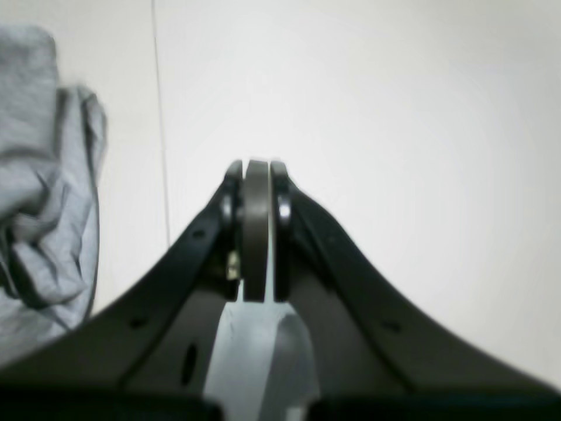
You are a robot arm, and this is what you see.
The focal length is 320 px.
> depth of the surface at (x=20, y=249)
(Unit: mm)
196mm
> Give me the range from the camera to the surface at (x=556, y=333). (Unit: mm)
194mm
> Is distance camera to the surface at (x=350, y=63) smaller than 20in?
yes
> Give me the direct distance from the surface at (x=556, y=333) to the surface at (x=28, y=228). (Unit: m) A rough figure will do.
0.33m
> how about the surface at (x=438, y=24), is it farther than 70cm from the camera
no
